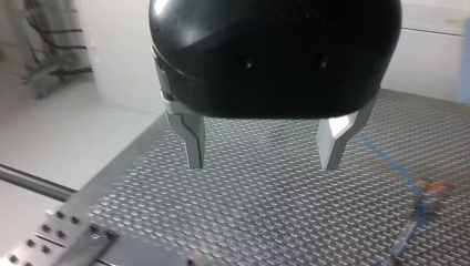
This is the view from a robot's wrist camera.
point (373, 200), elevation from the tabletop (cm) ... 0.0
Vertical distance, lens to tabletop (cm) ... 44.6
